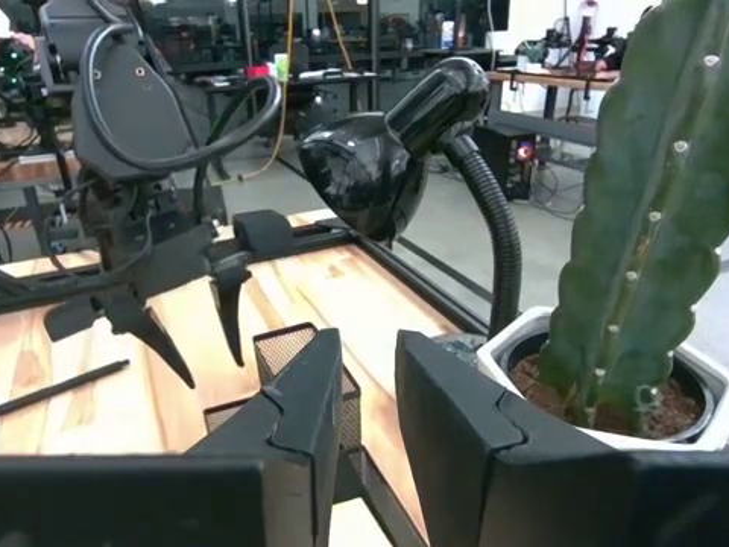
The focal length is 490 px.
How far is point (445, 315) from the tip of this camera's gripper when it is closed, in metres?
0.51

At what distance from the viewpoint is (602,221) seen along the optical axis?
0.862ft

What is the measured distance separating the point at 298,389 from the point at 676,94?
224mm

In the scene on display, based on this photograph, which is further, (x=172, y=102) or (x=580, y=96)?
(x=580, y=96)

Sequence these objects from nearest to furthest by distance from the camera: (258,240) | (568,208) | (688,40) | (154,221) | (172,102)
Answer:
(688,40)
(172,102)
(154,221)
(258,240)
(568,208)

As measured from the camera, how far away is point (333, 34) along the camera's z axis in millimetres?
4028

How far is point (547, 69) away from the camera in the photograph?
3.46 m

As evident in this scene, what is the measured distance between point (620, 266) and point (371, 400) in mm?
286

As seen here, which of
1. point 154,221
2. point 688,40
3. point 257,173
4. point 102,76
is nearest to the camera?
point 688,40

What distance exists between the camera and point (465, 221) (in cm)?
323.7

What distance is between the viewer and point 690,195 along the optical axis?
0.750 ft

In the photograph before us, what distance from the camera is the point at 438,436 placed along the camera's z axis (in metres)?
0.08

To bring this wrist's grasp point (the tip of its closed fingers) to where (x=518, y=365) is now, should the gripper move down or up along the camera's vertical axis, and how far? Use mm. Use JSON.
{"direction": "down", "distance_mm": 44}

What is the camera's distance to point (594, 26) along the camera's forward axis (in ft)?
11.70

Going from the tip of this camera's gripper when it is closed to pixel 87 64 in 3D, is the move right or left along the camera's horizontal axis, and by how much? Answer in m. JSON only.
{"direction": "left", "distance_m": 0.149}

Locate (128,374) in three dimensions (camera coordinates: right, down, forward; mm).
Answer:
(-252, 108, 510)

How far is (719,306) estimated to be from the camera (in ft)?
7.54

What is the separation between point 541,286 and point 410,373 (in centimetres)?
249.1

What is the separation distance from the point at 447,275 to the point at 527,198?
4.206 feet

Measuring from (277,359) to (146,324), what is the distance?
10.7 cm

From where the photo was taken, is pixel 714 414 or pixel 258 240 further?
pixel 258 240

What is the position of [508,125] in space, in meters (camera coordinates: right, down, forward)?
(0.965, -1.004, 3.406)

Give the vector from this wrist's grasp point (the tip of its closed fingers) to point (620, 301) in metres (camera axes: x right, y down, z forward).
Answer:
(0.126, -0.003, 0.149)

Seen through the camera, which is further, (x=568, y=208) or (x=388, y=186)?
(x=568, y=208)

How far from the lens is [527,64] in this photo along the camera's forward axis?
3556mm

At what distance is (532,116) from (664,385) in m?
3.45

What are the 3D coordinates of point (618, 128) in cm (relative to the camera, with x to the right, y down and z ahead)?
(12.2, -7.0, 24.4)
